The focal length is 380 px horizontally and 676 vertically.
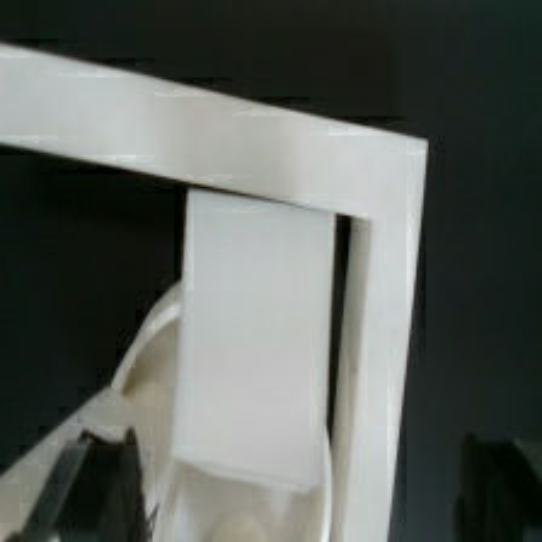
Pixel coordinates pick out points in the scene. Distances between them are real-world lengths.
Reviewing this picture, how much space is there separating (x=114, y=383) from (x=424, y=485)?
0.156 meters

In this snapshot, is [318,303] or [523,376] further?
[523,376]

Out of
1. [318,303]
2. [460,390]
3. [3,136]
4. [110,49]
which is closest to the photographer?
[318,303]

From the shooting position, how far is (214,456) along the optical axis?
0.086 m

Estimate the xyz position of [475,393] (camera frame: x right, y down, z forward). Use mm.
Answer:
(104, 37, 198)

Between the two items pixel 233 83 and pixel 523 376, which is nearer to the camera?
pixel 233 83

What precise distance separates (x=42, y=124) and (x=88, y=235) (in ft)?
0.134

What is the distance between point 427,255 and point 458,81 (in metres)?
0.048

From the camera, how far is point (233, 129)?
145 mm

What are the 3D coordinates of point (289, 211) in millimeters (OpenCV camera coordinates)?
(3, -7, 86)

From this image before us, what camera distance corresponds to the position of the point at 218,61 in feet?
0.560

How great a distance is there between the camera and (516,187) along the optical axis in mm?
188

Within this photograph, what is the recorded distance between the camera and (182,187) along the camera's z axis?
0.175 metres

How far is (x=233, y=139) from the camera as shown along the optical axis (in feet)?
0.476

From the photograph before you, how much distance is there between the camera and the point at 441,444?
200mm

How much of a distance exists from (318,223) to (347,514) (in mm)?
107

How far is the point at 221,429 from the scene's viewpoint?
0.281ft

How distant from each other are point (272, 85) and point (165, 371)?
8.7 cm

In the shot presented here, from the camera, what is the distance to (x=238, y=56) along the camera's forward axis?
17.1cm

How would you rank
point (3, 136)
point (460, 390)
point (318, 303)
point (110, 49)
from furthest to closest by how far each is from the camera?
point (460, 390) > point (110, 49) > point (3, 136) > point (318, 303)

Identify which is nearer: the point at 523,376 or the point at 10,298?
the point at 10,298

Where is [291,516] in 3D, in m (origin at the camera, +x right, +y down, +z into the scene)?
(0.008, 0.069, 0.186)

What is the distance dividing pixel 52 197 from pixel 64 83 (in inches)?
1.77
